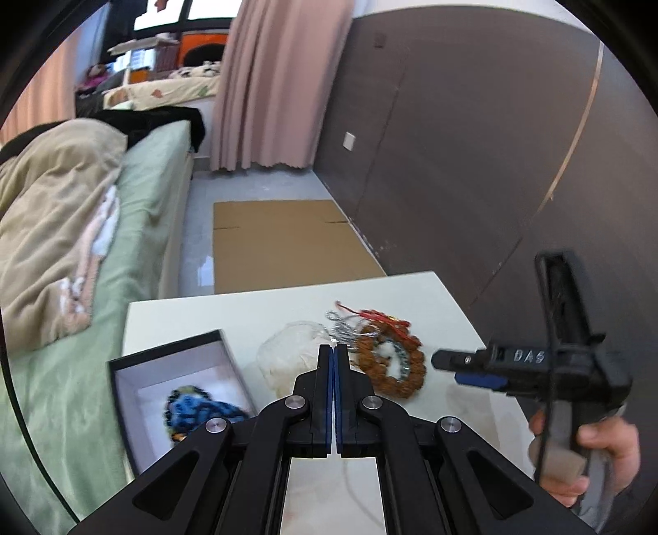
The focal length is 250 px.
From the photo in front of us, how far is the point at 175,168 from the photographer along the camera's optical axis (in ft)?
2.031

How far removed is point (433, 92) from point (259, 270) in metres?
0.928

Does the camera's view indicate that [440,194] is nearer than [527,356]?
No

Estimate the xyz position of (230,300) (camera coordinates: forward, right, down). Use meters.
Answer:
(0.272, -0.114, 0.016)

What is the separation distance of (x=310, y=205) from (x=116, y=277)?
116.8cm

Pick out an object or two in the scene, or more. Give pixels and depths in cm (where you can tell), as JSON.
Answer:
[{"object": "dark wall", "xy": [473, 144], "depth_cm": 58.0}, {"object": "open dark box", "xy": [136, 371], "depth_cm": 15.1}, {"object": "crumpled clear plastic bag", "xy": [288, 358]}, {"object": "red cord", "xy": [383, 319]}, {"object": "brown bead bracelet", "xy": [391, 362]}, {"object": "bed", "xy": [82, 247]}]

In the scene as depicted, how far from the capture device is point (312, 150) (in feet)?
4.952

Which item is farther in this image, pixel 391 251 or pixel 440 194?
pixel 391 251

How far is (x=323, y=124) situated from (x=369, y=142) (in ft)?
1.920

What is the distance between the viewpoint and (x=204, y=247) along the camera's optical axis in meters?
0.935

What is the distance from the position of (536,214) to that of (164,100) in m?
1.785

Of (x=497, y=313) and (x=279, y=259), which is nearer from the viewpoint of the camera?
(x=497, y=313)

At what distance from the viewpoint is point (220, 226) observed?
1.044 metres

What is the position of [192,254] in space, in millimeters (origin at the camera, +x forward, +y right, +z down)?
(893, -549, -123)

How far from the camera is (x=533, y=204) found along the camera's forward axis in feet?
1.497

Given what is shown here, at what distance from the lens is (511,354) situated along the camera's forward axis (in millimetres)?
129

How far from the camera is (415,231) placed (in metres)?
0.876

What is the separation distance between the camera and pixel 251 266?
0.923 m
